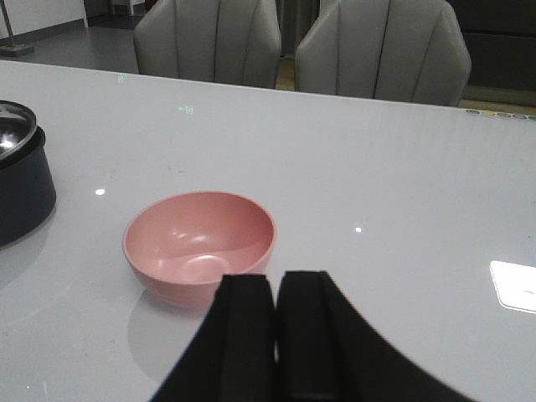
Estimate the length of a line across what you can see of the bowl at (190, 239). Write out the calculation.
Physical size ≈ 13.3 cm
Opposite edges: (139, 279), (261, 206)
Size in pixels = √((261 - 139)² + (279 - 206)²) = 142 px
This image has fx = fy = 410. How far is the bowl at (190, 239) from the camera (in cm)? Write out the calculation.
Distance from the camera = focal length · physical size / size in pixels = 410 · 13.3 / 142 = 38.4 cm
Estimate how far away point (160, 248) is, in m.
0.380
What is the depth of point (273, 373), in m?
0.081
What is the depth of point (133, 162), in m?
0.595
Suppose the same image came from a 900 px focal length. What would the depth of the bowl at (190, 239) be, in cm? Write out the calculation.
Distance from the camera = focal length · physical size / size in pixels = 900 · 13.3 / 142 = 84.3 cm
